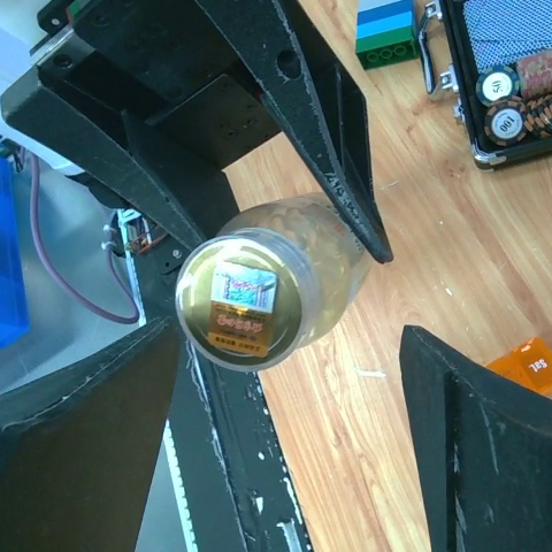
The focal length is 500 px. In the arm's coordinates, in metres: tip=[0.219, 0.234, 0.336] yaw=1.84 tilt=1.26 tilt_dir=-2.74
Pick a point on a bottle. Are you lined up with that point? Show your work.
Bottle: at (269, 282)
Spot straight below the gripper: (287, 332)
Offset right in the picture ≈ 0.006 m (as if seen from straight overhead; perspective puts the point's pixel left of the landing spot)
Offset up in the picture ≈ 0.009 m
Picture right, in the arm's axes = (cos(yaw), sin(yaw)) = (cos(1.84), sin(1.84)) = (-0.266, 0.964)
Picture up, in the arm's axes = (-sin(yaw), cos(yaw)) = (-0.964, -0.266)
Move = offset right · picture right + offset up · picture up = 0.006 · (-0.266, 0.964) + 0.009 · (-0.964, -0.266) = (-0.010, 0.003) m
Target = tip + move = (0.219, 0.234) + (-0.010, 0.003) = (0.209, 0.237) m
Distance to move = √((-0.010)² + 0.003²) = 0.010 m
Lined up (within 0.02 m)? 0.010 < 0.02, so yes
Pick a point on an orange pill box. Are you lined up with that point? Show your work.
Orange pill box: at (529, 365)
Spot straight below the gripper: (287, 332)
Offset right in the picture ≈ 0.072 m
Offset up in the picture ≈ 0.033 m (as if seen from straight overhead; perspective puts the point's pixel below the landing spot)
Picture right, in the arm's axes = (cos(yaw), sin(yaw)) = (cos(1.84), sin(1.84)) = (-0.266, 0.964)
Picture up, in the arm's axes = (-sin(yaw), cos(yaw)) = (-0.964, -0.266)
Move = offset right · picture right + offset up · picture up = 0.072 · (-0.266, 0.964) + 0.033 · (-0.964, -0.266) = (-0.051, 0.061) m
Target = tip + move = (0.219, 0.234) + (-0.051, 0.061) = (0.168, 0.295) m
Distance to move = √((-0.051)² + 0.061²) = 0.080 m
Lined up (within 0.02 m)? 0.080 ≥ 0.02, so no
